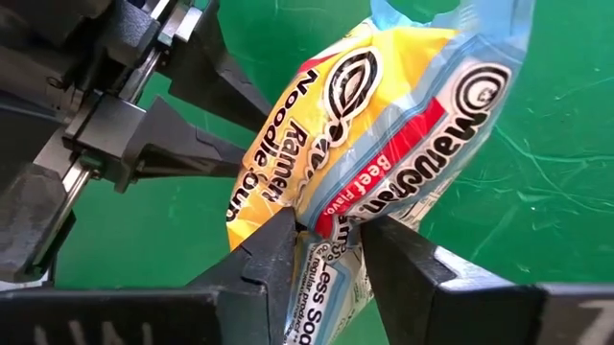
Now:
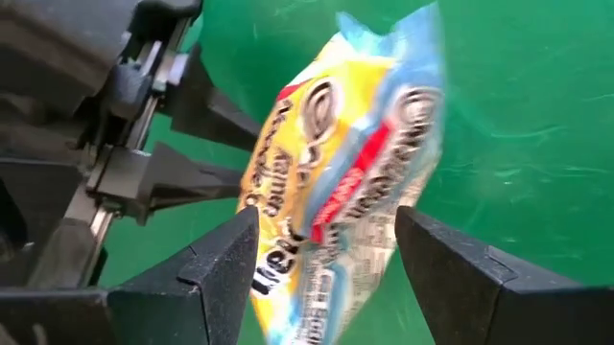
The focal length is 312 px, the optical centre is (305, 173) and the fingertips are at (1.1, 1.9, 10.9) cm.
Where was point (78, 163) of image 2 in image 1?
[57, 107]
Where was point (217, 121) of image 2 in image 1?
[224, 89]
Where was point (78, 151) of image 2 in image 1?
[59, 93]
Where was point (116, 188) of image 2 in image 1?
[100, 141]
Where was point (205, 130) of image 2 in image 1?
[208, 99]
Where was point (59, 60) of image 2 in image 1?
out of view
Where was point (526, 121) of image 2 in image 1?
[565, 145]
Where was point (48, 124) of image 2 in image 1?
[30, 48]
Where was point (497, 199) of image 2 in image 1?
[518, 224]
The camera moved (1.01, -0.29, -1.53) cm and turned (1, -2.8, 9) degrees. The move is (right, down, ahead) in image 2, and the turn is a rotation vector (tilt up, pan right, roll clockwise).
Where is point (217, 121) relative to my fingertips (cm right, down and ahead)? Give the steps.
Same point in image 1: (224, 89)
Lens distortion: small, but there's too little parallax to triangulate reliably
Estimated depth ~ 18.9 cm
Right of the camera = (x - centre x) * depth / focal length = (217 - 305) * 18.9 / 312 = -5.3 cm
Down from the camera = (y - centre y) * depth / focal length = (121 - 173) * 18.9 / 312 = -3.1 cm
Offset = (right, down, depth) - fingertips = (-5.3, -3.1, 18.9) - (1.1, 1.9, 10.9) = (-6.4, -5.0, 8.0) cm
Between the fingers? no
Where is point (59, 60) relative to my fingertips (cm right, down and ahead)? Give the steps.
Same point in image 1: out of view, so can't triangulate
Estimated depth ~ 10.5 cm
Right of the camera = (x - centre x) * depth / focal length = (59 - 305) * 10.5 / 312 = -8.3 cm
Down from the camera = (y - centre y) * depth / focal length = (60 - 173) * 10.5 / 312 = -3.8 cm
Offset = (right, down, depth) - fingertips = (-8.3, -3.8, 10.5) - (1.1, 1.9, 10.9) = (-9.4, -5.7, -0.4) cm
Between the fingers? no
